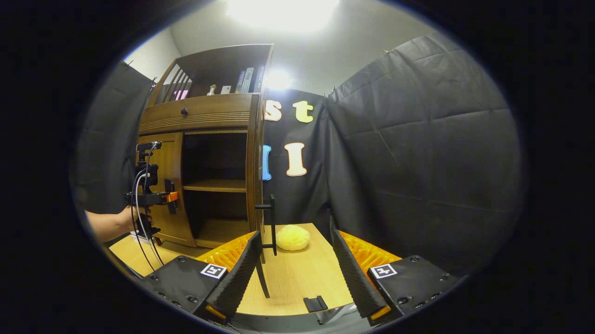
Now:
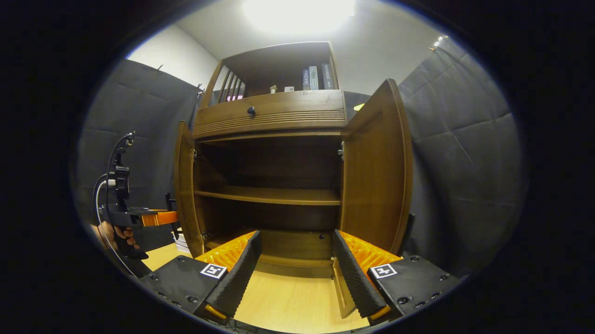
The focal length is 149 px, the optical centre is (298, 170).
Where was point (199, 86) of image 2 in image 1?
[154, 79]
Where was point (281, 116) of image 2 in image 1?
[208, 116]
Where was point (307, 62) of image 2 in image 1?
[249, 63]
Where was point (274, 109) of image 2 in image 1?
[203, 110]
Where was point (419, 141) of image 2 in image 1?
[348, 138]
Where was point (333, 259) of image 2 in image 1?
hidden
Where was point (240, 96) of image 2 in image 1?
[185, 91]
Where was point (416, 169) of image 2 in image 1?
[343, 163]
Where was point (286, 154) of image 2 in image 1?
[218, 148]
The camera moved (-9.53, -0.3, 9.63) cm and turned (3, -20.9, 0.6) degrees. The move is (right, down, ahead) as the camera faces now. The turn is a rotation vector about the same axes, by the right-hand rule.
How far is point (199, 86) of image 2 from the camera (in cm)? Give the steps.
Same point in image 1: (154, 79)
Lens distortion: too large to triangulate
Depth ≈ 96.7 cm
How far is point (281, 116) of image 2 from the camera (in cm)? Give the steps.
Same point in image 1: (208, 116)
Lens distortion: too large to triangulate
Depth ≈ 40.9 cm
